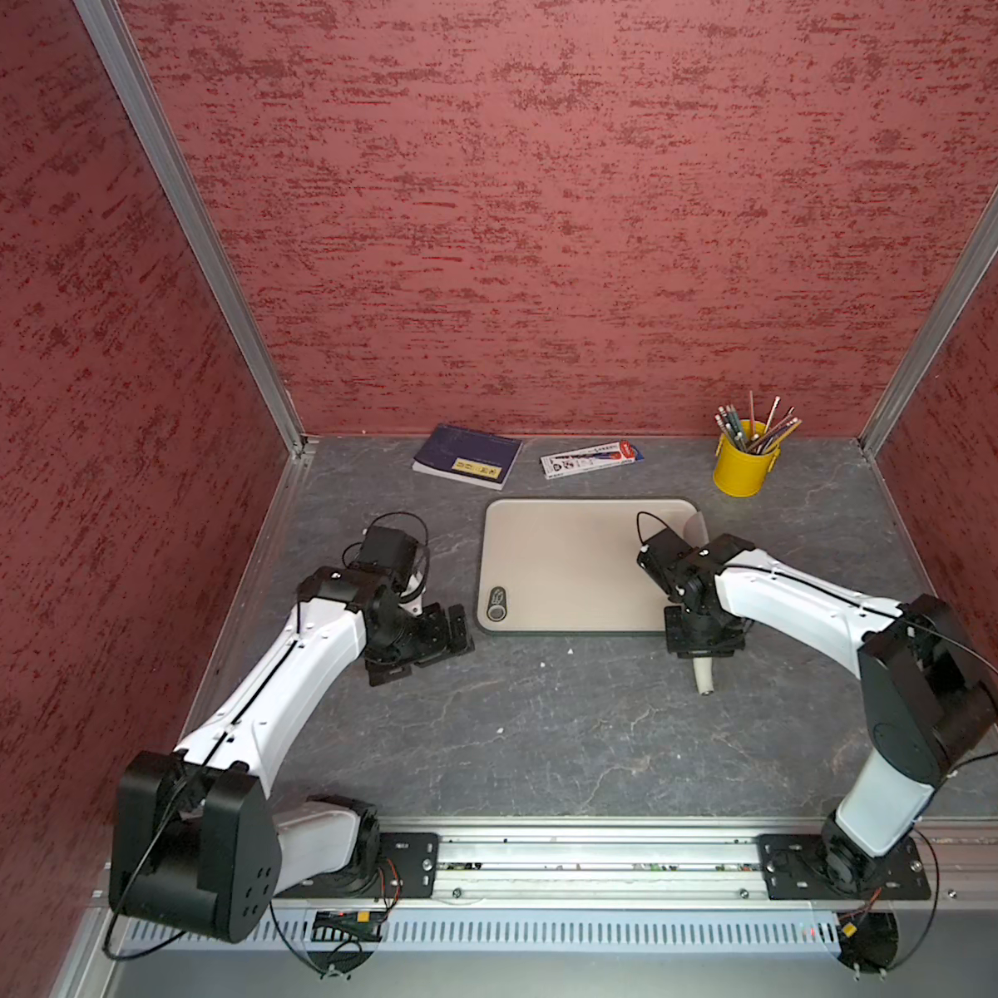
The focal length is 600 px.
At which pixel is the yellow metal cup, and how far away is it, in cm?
(733, 472), 112.1 cm
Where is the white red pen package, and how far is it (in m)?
(555, 465), 1.174 m
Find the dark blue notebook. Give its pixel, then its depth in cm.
(471, 457), 118.5 cm
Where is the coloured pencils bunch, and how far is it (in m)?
(753, 432), 1.115 m
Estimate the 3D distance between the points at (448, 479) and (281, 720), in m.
0.725
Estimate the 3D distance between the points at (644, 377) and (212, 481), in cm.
77.3
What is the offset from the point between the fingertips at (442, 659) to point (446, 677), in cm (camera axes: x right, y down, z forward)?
-1.1, 5.1, 8.8
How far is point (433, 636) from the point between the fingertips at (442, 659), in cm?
10.3
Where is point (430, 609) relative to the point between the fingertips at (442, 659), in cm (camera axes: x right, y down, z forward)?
-0.1, -8.3, -7.1
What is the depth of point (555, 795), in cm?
81.4
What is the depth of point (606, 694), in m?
0.902
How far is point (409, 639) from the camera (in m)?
0.708
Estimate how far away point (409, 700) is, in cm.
89.1
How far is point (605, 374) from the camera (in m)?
1.147
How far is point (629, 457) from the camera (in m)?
1.191
